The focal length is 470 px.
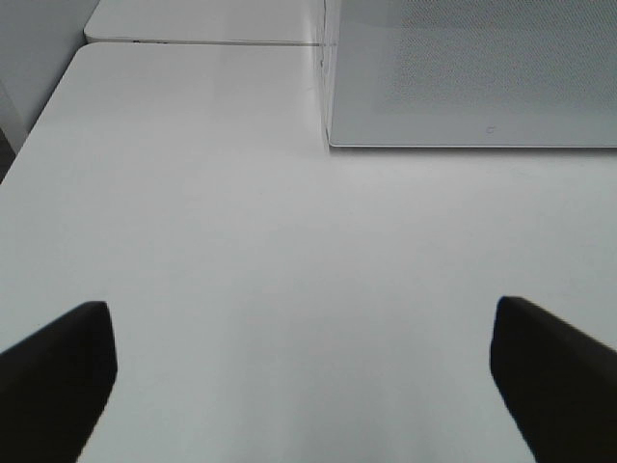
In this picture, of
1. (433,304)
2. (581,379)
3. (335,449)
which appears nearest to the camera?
(581,379)

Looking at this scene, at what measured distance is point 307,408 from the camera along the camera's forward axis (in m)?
0.346

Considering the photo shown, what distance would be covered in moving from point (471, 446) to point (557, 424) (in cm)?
27.0

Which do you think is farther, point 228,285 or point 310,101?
point 310,101

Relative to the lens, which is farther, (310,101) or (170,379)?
(310,101)

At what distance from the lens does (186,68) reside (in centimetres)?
63.8

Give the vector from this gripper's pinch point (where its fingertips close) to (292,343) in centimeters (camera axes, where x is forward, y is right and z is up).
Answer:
(25.8, -1.1, -7.4)

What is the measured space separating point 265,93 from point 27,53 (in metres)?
0.282

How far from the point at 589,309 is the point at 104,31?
0.698 meters

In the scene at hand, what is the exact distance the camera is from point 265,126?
55.7 cm

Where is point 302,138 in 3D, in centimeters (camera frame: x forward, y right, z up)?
(54.2, -0.5, 8.2)

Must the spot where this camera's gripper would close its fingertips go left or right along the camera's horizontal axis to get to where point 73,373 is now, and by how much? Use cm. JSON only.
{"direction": "left", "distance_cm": 4.9}

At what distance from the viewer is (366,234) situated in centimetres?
45.0

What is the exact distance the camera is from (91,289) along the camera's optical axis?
41.2 cm

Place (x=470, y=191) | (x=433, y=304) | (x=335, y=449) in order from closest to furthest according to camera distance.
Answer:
(x=335, y=449), (x=433, y=304), (x=470, y=191)

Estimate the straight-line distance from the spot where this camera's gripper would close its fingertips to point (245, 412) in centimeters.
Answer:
25.3

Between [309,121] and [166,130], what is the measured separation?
6.59 inches

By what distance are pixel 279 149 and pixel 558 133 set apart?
29.3 centimetres

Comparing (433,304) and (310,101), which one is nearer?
(433,304)

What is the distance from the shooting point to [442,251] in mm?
429

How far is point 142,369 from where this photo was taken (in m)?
0.364

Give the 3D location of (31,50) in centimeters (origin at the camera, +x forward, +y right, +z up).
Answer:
(57.5, -32.9, 19.1)

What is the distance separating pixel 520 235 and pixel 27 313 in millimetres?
435

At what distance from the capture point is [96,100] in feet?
1.944

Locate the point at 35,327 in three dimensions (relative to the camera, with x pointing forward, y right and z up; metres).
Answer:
(0.385, -0.218, -0.094)

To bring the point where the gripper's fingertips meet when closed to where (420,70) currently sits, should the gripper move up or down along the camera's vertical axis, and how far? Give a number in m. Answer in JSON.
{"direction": "up", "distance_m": 0.160}

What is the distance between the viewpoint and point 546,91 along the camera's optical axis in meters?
0.457
